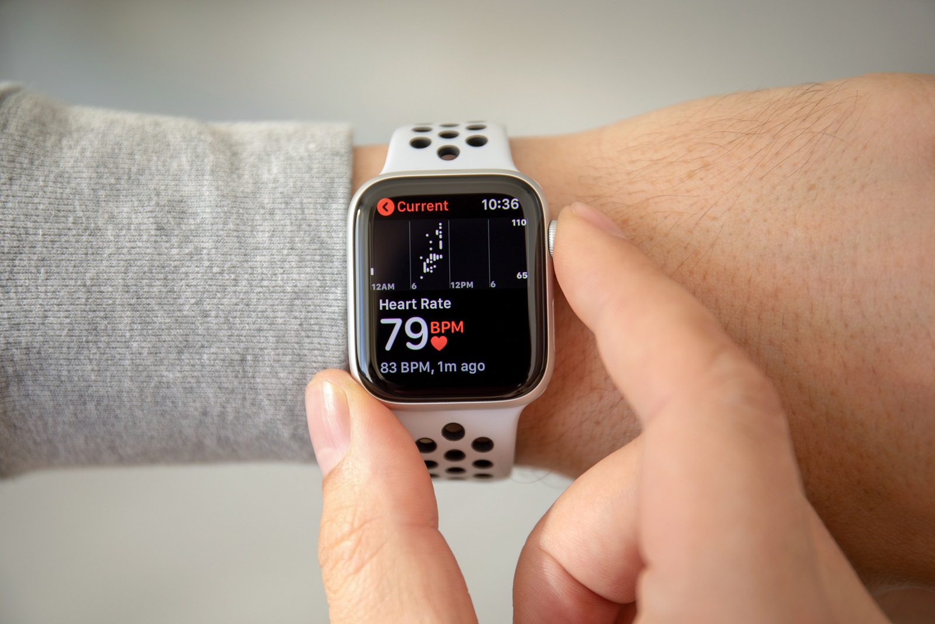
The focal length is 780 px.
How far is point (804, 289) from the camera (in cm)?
15.1
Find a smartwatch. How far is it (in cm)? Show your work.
Location: (452, 293)
Endpoints: (440, 124), (463, 478)
Size in pixels = √((463 - 440)² + (478 - 124)²) = 355 px
Actual size ≈ 6.7 cm
Depth = focal length · actual size / size in pixels = 780 · 6.7 / 355 = 14.7 cm
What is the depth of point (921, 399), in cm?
14.6
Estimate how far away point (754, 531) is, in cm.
10.3
